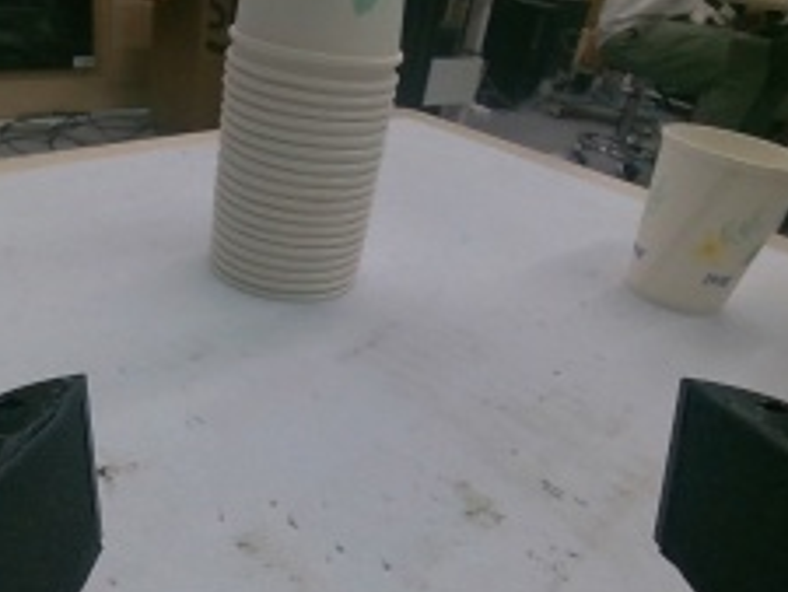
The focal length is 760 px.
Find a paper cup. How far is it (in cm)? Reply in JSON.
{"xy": [730, 176], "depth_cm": 35.3}
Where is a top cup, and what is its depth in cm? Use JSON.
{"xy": [355, 29], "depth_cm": 28.4}
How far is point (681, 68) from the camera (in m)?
2.49
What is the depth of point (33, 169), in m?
0.43
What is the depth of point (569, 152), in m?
3.10
